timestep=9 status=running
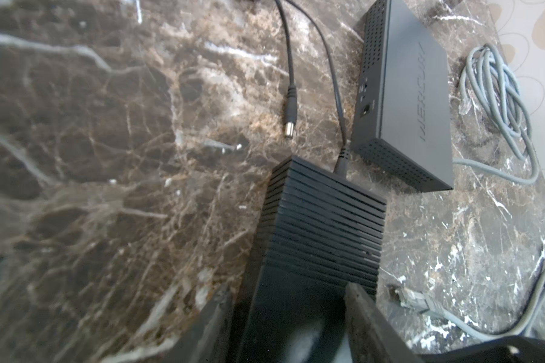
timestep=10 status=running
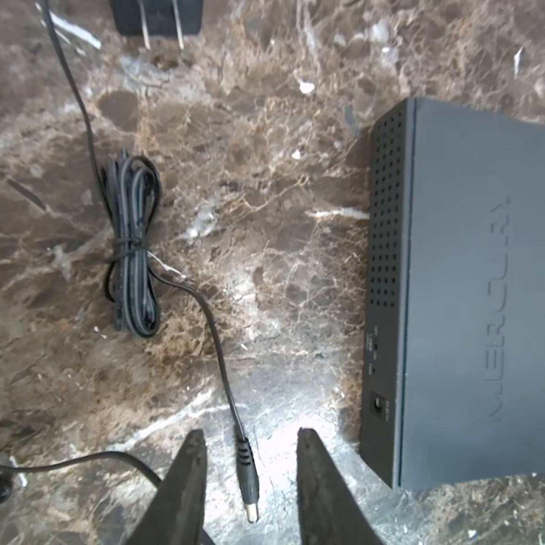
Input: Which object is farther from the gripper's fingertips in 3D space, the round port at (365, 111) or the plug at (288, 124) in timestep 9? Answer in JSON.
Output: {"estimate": "round port"}
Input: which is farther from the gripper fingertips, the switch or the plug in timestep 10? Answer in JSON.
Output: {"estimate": "switch"}
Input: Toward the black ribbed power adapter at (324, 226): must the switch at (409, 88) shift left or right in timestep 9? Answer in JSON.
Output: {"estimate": "left"}
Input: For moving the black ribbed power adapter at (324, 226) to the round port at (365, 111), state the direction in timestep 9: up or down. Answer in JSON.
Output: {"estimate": "up"}
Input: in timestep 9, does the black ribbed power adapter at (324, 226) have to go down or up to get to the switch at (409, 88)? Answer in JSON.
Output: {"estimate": "up"}
